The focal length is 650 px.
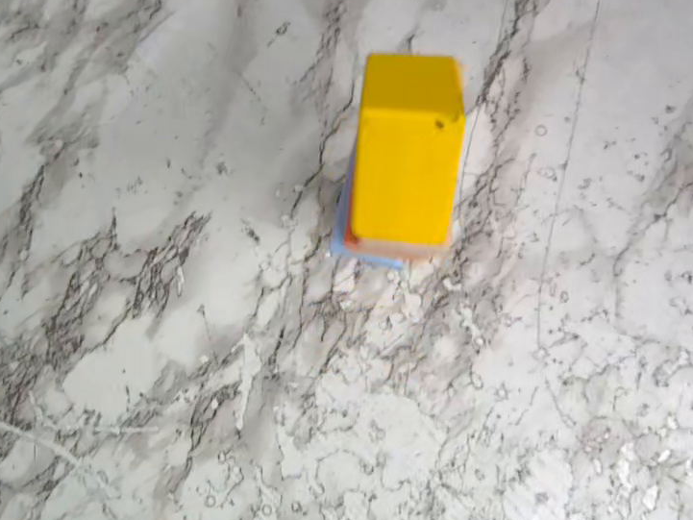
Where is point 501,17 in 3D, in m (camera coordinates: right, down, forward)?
(0.083, -0.127, 0.376)

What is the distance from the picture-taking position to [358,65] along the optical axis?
37.2 centimetres

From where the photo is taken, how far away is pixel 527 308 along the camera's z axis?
36.0 centimetres

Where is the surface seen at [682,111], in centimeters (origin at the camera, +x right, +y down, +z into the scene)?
(17.3, -7.4, 37.1)

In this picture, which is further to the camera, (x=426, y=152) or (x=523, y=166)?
(x=523, y=166)

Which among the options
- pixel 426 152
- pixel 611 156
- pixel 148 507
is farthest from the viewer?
pixel 611 156

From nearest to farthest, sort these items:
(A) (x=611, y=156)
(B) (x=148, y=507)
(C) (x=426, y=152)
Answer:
1. (C) (x=426, y=152)
2. (B) (x=148, y=507)
3. (A) (x=611, y=156)

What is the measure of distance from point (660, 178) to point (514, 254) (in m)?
0.083

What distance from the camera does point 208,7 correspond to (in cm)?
37.6

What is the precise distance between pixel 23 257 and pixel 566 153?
0.312 metres

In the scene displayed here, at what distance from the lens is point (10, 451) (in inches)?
13.69

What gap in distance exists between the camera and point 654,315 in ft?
1.182

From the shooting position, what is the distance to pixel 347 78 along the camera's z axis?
1.220 feet

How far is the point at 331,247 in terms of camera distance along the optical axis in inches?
14.24

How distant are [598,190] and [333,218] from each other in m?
0.139

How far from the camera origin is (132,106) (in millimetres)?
369

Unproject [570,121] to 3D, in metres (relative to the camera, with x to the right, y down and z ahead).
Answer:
(0.117, -0.071, 0.370)

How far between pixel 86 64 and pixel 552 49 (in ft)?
0.882

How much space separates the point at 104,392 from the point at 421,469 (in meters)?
0.177

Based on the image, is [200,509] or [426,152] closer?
[426,152]

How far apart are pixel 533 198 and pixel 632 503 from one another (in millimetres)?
149

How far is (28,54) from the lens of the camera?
0.372 metres

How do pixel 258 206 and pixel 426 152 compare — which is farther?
pixel 258 206
